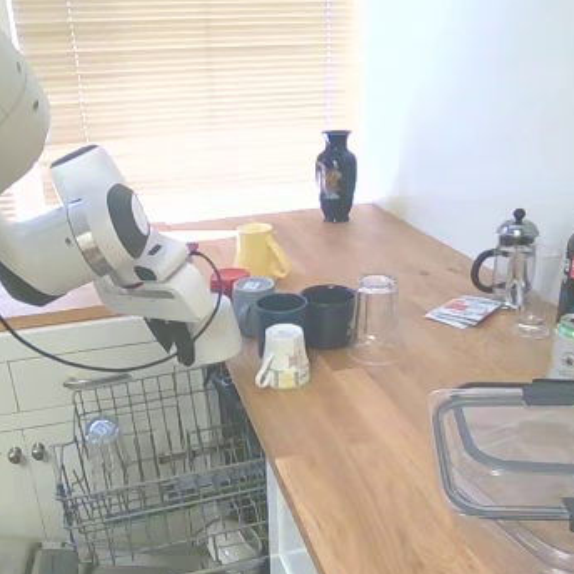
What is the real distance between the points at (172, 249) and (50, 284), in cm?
16.6
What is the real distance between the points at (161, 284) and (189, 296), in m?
0.040
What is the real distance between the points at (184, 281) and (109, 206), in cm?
14.2
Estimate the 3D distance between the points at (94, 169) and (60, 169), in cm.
4.0
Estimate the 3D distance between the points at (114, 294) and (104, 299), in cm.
3.2
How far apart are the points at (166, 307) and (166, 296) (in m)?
0.021
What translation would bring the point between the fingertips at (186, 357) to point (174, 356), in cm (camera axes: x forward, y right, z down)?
-0.8, -1.7, -0.3
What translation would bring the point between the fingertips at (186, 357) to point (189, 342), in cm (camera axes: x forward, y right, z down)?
-2.3, 0.7, -2.4
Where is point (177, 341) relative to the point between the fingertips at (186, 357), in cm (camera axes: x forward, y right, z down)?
-4.3, -0.9, -2.7
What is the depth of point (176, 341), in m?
0.958
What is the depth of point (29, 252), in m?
0.760
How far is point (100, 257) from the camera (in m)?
0.752
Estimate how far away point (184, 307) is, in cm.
87.3
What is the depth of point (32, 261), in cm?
76.1
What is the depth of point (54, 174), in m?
0.796
